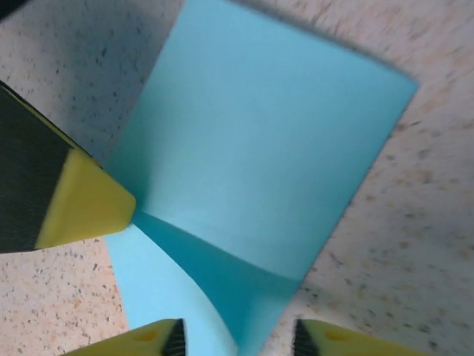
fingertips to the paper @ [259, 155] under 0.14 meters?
Yes.
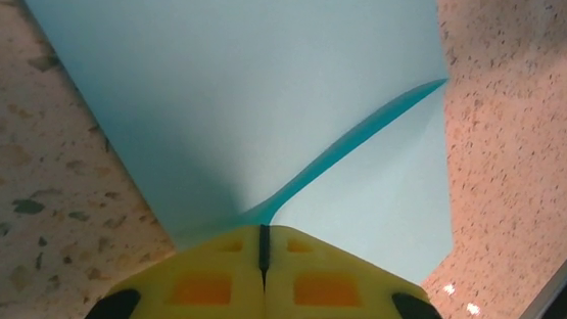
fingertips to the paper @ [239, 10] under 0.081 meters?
Yes.
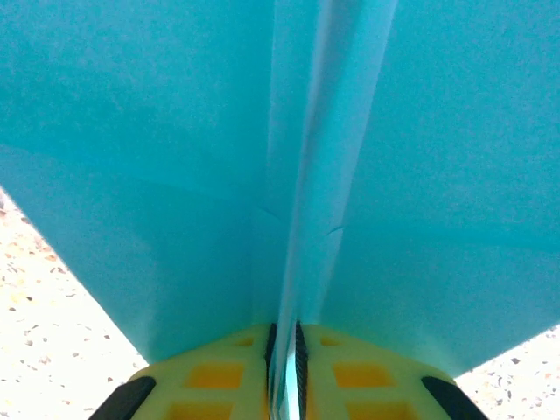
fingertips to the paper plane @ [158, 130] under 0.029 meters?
No.
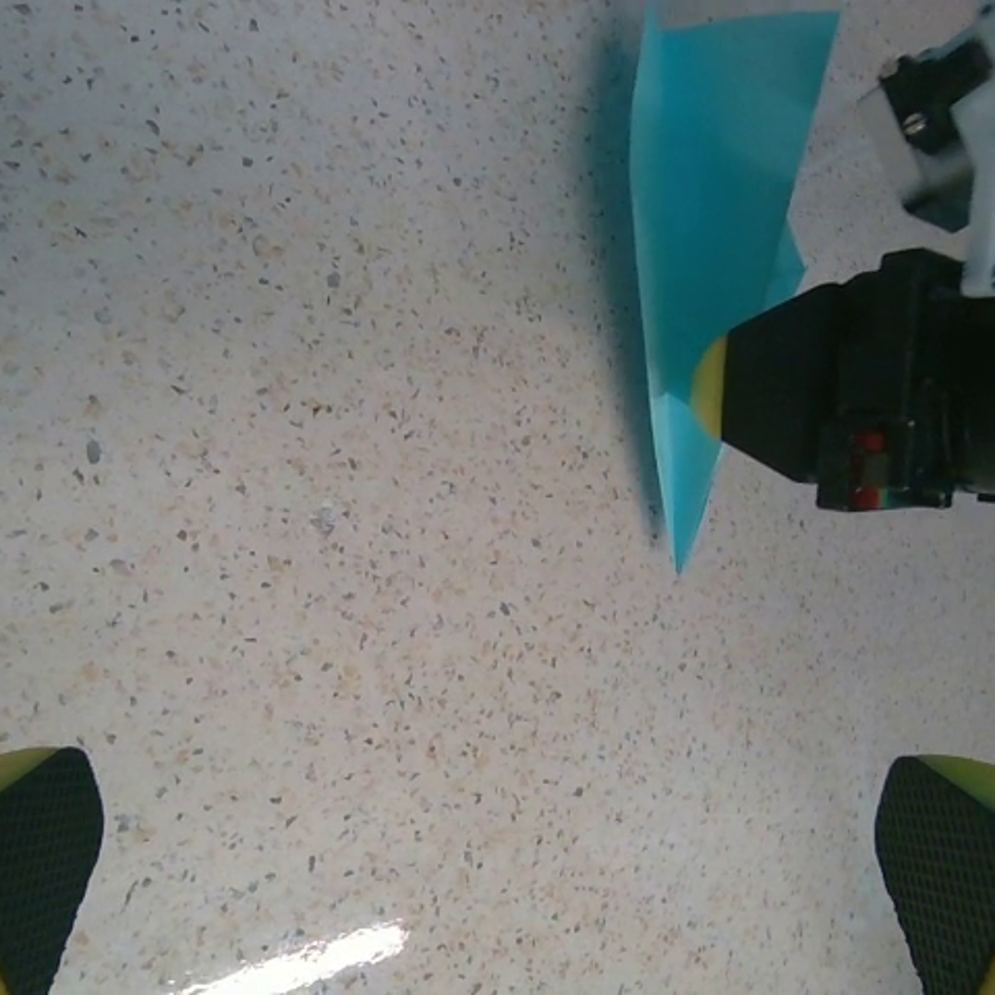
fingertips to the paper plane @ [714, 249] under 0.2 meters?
No.
